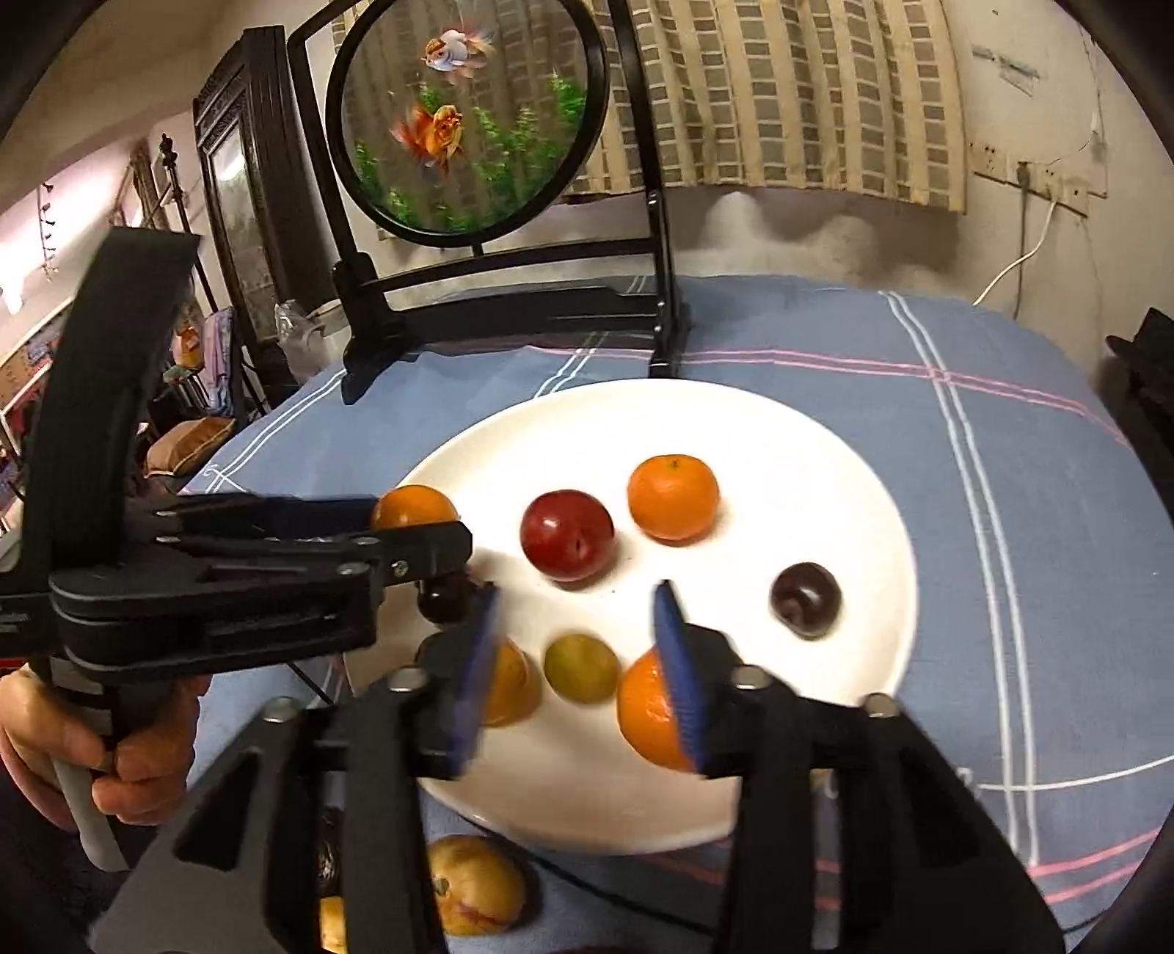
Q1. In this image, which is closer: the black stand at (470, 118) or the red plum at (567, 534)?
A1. The red plum

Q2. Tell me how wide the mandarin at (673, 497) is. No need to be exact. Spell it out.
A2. Four centimetres

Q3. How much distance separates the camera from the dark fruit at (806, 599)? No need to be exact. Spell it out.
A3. Fifteen centimetres

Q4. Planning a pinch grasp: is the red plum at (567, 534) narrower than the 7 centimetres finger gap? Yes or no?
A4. Yes

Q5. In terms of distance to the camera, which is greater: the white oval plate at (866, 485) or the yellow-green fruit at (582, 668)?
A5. The white oval plate

